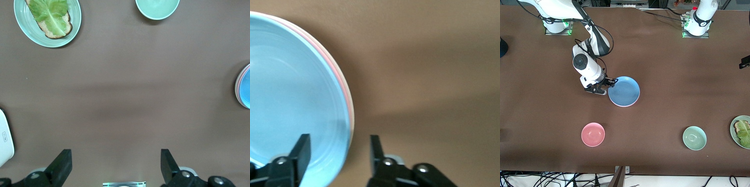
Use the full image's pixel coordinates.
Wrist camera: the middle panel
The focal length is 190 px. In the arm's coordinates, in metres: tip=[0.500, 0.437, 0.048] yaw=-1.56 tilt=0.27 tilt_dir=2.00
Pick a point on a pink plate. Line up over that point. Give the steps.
Pink plate: at (340, 79)
Going straight down, the gripper lands at: (346, 135)
Error right in the image: about -0.004 m
Error up in the image: about 0.054 m
Image right, in the arm's axes = (cos(yaw), sin(yaw)) = (cos(-1.56), sin(-1.56)) = (0.011, -1.000)
Image up, in the arm's axes = (-sin(yaw), cos(yaw)) = (1.000, 0.011)
Move = error right * image right + error up * image up = -0.004 * (0.011, -1.000) + 0.054 * (1.000, 0.011) = (0.054, 0.005) m
New position = tip + move = (0.500, 0.437) + (0.054, 0.005) = (0.554, 0.442) m
Distance to move = sqrt(0.054^2 + 0.005^2) = 0.054 m
Already lined up (within 0.02 m)? 0.054 >= 0.02, so no
